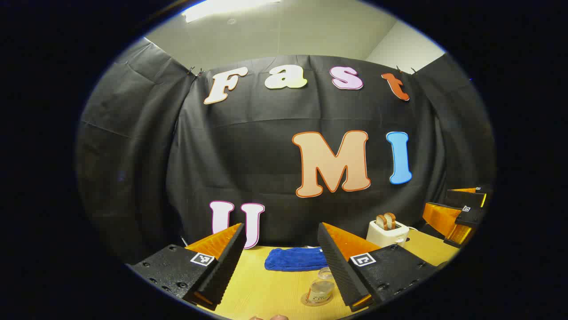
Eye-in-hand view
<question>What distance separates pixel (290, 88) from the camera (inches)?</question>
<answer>I'd estimate 26.2 inches.</answer>
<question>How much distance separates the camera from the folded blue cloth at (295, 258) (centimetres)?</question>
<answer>42.6 centimetres or so.</answer>
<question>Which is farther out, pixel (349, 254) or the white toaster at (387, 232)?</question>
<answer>The farther one is the white toaster at (387, 232).</answer>
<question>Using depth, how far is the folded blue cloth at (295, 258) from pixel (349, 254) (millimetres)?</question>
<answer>Straight line: 493 millimetres.</answer>
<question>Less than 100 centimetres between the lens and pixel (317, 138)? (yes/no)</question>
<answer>yes</answer>
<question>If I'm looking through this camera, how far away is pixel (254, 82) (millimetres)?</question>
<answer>731 millimetres or so.</answer>
